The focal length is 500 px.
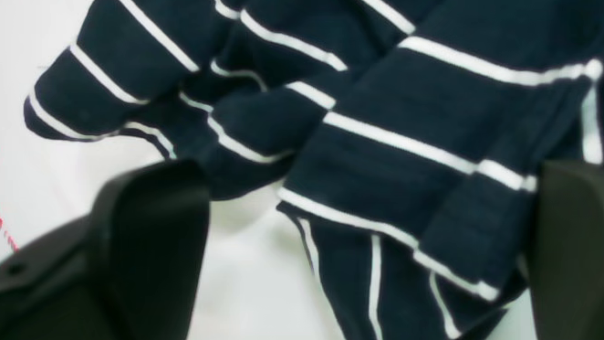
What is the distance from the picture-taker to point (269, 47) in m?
0.181

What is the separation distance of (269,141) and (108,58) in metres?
0.076

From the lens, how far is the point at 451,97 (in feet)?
0.443

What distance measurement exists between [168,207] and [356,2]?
0.337ft

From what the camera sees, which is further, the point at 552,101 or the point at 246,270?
the point at 246,270

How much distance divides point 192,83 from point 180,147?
0.101ft

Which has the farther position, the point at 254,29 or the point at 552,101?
the point at 254,29

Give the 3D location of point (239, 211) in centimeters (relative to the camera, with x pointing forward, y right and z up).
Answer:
(22.2, -2.6, -1.9)

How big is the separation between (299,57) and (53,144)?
0.649ft

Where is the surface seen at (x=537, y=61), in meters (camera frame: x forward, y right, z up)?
(0.125, 0.062, 0.028)

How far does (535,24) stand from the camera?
0.125m

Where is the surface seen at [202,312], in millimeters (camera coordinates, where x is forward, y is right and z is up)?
(250, -48, -71)

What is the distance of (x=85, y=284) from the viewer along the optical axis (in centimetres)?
7.9

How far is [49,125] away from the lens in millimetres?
212

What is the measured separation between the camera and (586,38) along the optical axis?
11.8 centimetres

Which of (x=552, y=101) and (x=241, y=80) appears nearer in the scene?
(x=552, y=101)

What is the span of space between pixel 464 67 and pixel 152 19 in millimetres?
125

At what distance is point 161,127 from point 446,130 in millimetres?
142

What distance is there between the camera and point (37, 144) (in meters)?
0.326

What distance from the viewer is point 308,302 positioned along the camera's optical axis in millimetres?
203

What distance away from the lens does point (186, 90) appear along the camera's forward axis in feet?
0.719
